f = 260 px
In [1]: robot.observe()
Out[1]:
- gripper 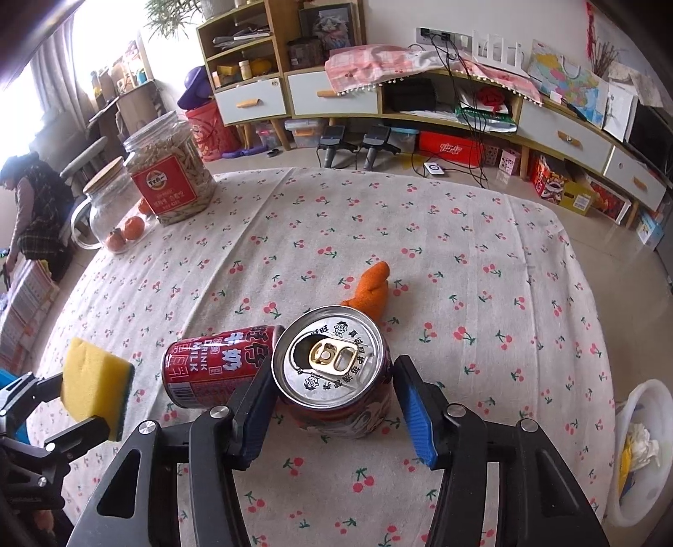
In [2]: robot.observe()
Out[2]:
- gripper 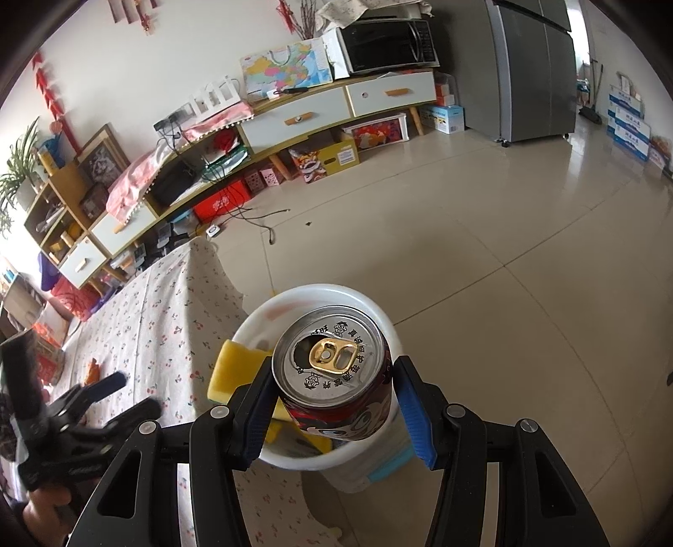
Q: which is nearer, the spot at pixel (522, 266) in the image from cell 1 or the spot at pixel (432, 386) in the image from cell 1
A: the spot at pixel (432, 386) in the image from cell 1
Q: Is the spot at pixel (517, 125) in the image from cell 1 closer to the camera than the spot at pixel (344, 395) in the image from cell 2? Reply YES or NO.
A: NO
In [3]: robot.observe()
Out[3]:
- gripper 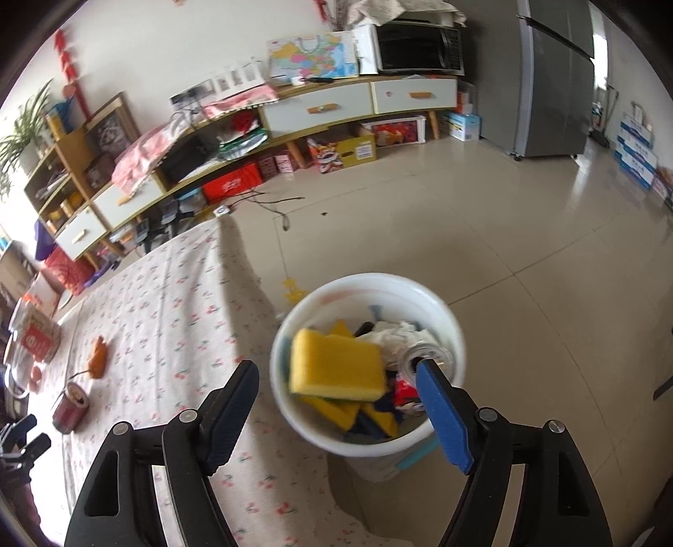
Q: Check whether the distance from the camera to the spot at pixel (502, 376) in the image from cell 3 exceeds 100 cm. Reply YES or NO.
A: NO
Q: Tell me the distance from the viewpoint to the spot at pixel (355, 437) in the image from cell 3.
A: about 24.0 cm
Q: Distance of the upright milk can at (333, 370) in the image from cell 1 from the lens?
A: about 9.8 cm
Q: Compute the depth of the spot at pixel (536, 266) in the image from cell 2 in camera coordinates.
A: about 54.1 cm
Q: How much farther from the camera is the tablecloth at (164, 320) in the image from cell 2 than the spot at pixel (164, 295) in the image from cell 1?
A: 8.3 cm
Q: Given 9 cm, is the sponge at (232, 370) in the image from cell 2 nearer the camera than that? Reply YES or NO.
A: NO
